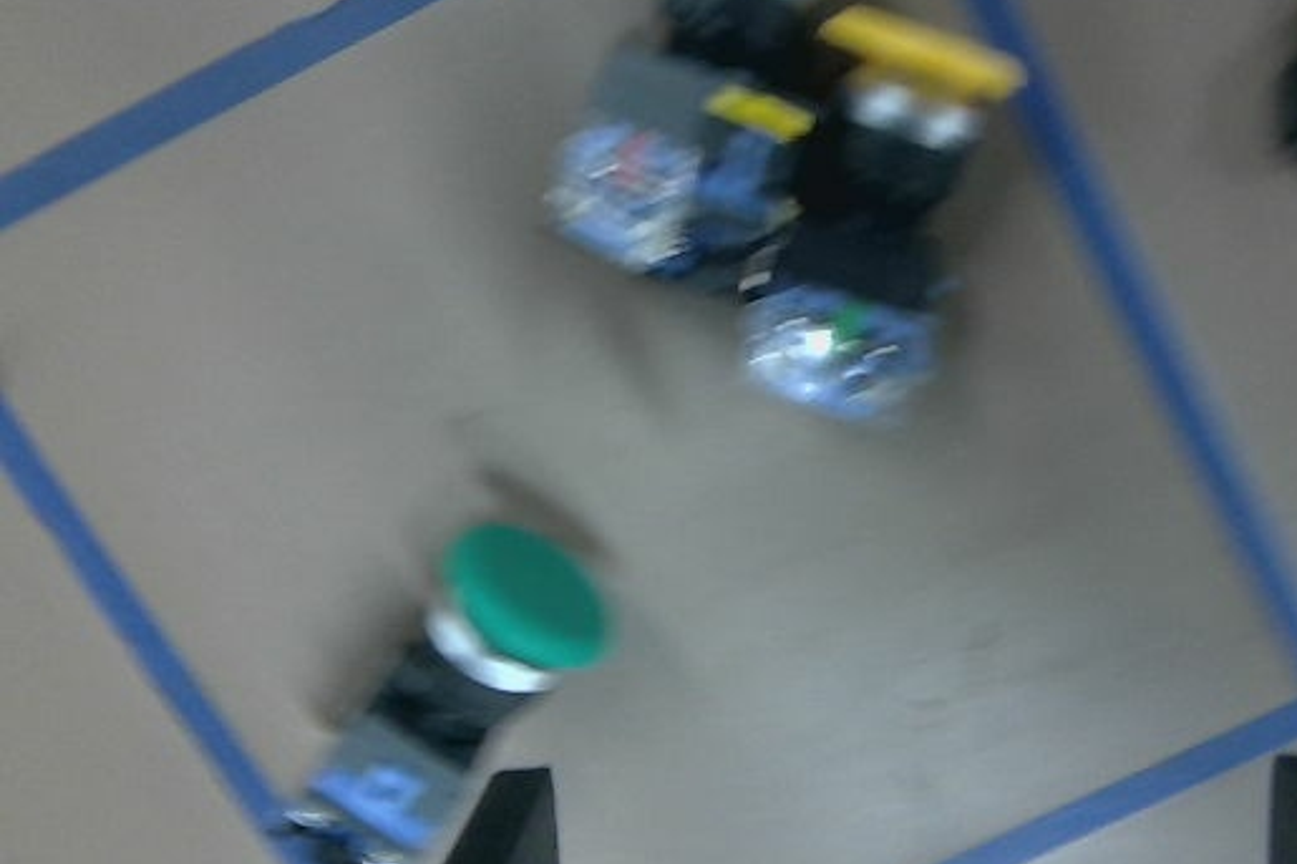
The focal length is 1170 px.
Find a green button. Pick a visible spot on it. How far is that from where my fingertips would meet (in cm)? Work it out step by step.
Where the fingertips would meet: pixel (903, 788), depth ≈ 16.0 cm
Green button: pixel (517, 585), depth ≈ 23.8 cm
Ahead = object depth − fingertip depth = 23.8 − 16.0 = 7.8 cm
Right of the fingertips ≈ -7.2 cm
Down from the fingertips ≈ -1.4 cm
Straight-line distance = √(ahead² + right² + down²) = √(7.8² + (-7.2)² + (-1.4)²) = 10.7 cm
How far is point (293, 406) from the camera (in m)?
0.263
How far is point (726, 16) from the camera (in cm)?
21.9
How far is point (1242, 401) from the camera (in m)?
0.269
